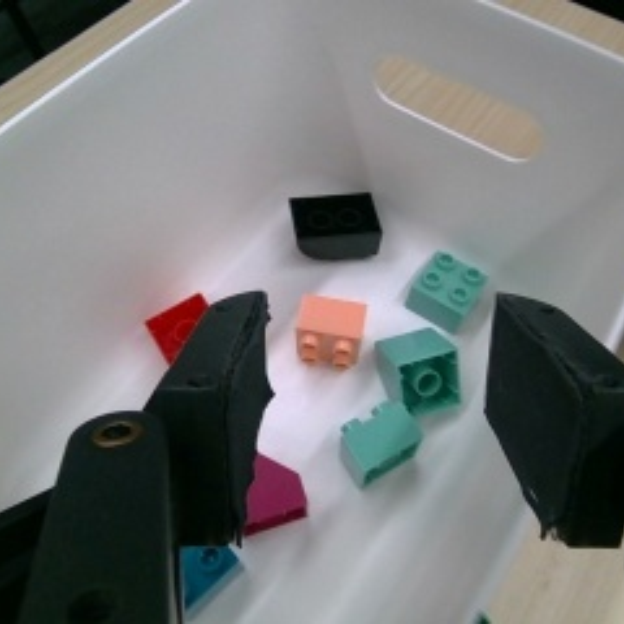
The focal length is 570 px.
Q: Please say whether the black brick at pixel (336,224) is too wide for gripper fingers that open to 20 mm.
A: Yes.
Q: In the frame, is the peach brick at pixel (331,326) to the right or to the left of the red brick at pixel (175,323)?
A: Right.
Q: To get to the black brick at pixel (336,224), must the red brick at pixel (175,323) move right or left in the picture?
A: Right.
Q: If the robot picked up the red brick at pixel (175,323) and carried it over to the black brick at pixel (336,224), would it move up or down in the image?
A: Up.
